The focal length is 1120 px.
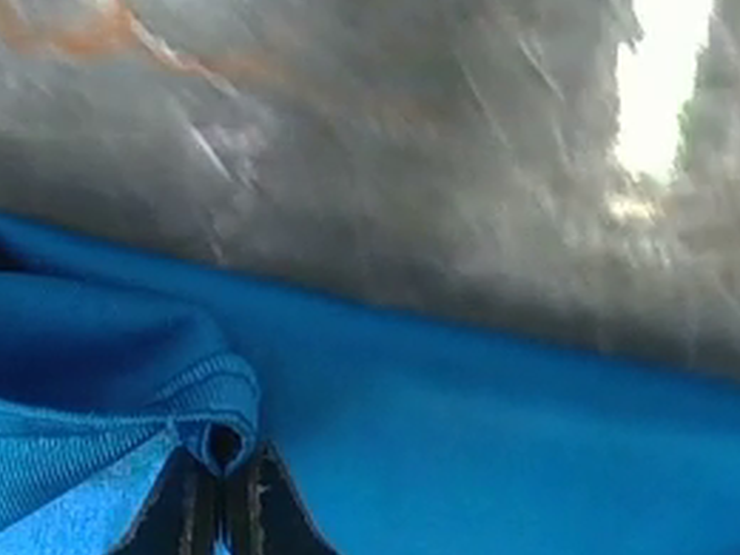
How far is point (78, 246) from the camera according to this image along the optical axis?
137mm

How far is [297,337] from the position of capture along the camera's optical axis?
0.466 feet

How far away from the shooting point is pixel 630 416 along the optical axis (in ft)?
0.48

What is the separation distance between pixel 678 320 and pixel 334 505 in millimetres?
54

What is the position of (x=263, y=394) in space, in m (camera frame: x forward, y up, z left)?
(0.147, -0.016, 0.014)

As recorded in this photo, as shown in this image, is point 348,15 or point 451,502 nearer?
point 348,15

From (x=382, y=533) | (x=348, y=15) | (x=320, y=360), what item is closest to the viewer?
(x=348, y=15)

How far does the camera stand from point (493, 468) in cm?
15.5

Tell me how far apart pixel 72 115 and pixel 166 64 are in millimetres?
14

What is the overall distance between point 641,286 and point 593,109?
0.03 meters

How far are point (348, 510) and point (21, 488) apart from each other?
0.160ft

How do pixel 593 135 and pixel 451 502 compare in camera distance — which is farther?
pixel 451 502

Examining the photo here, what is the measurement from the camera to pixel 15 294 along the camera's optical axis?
131 millimetres

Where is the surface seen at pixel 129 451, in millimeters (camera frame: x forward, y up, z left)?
(135, -21, 30)

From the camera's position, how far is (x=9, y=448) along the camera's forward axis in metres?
0.13

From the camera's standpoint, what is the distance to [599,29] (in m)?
0.12

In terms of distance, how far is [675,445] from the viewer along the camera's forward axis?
15.0 cm

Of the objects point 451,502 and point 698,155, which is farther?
point 451,502

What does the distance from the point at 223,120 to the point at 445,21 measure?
0.090ft

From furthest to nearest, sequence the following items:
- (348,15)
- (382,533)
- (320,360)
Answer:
(382,533) → (320,360) → (348,15)

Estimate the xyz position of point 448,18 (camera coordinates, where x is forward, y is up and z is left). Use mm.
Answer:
(119, 27, -8)

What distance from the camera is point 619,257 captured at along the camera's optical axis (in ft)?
0.45
